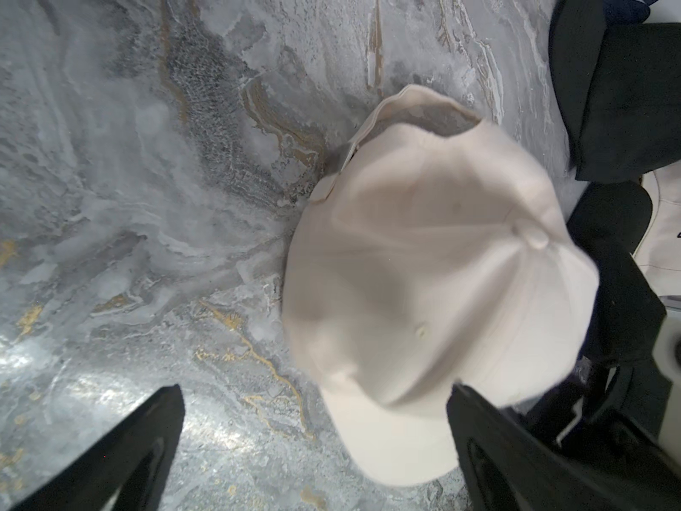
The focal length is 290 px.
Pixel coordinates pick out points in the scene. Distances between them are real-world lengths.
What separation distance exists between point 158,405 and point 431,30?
0.846 ft

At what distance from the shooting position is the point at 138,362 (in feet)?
0.43

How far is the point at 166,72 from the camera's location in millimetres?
120

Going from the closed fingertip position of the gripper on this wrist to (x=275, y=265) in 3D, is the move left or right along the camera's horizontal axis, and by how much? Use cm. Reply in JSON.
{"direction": "left", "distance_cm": 3.0}

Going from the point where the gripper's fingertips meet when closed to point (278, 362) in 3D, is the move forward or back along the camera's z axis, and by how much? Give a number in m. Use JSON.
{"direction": "forward", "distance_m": 0.074}

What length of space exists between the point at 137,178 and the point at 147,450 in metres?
0.10

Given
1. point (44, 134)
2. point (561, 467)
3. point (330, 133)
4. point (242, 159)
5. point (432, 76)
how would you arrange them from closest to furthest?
point (561, 467)
point (44, 134)
point (242, 159)
point (330, 133)
point (432, 76)

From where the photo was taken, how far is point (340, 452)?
0.21m

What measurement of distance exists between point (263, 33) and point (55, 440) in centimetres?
20.1

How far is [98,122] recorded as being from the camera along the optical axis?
0.11 m

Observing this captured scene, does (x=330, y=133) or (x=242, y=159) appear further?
(x=330, y=133)

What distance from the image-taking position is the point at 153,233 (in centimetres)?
12.6

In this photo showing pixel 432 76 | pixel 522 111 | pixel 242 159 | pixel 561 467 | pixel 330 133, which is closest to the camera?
pixel 561 467

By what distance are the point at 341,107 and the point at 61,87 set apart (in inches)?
5.27

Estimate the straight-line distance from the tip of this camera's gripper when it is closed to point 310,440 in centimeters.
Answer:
11.7

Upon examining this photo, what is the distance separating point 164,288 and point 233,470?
0.354ft

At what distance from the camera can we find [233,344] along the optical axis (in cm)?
15.4

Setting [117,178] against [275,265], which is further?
[275,265]

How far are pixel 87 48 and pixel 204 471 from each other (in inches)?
7.75

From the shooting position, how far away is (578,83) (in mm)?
314

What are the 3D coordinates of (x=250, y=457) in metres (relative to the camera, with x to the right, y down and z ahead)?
(-0.054, 0.111, 0.170)

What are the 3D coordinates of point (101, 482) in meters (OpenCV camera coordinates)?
(-0.053, 0.047, 0.061)

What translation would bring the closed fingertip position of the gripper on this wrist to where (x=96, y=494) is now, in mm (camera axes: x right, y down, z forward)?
(-45, 2, -37)

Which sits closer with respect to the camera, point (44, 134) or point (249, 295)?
point (44, 134)

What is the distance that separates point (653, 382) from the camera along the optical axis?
48.6cm

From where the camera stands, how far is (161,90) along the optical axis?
0.393 feet

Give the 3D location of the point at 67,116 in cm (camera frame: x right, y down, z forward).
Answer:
(-11.0, -5.2, 10.3)
